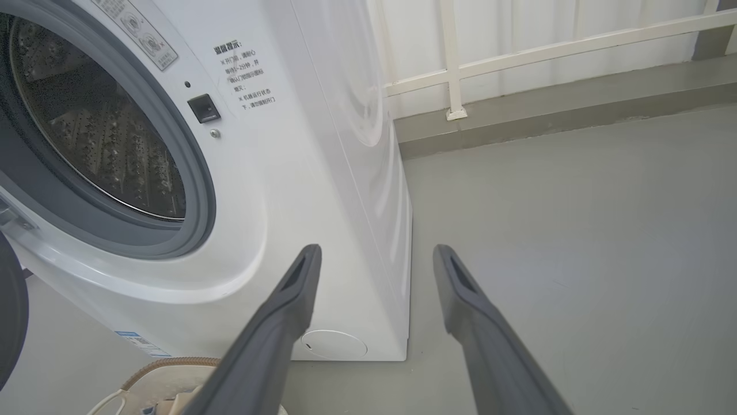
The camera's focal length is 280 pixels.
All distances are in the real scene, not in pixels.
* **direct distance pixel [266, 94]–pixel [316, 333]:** 333 millimetres.
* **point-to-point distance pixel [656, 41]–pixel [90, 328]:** 1920 millimetres.
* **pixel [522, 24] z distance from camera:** 838 millimetres.
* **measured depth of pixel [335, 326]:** 389 millimetres.
